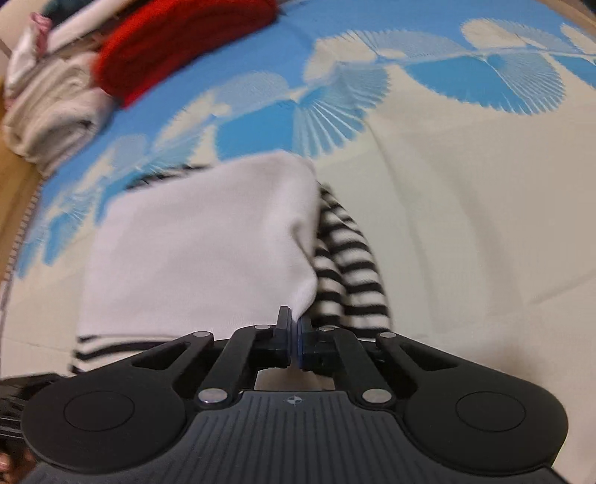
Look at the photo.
depth at pixel x=208, y=159 (m) = 0.37
farther item, the red knit blanket at x=179, y=41 vs pixel x=176, y=235 = red knit blanket at x=179, y=41
true distance the red knit blanket at x=179, y=41 to pixel x=176, y=235 (m) = 0.76
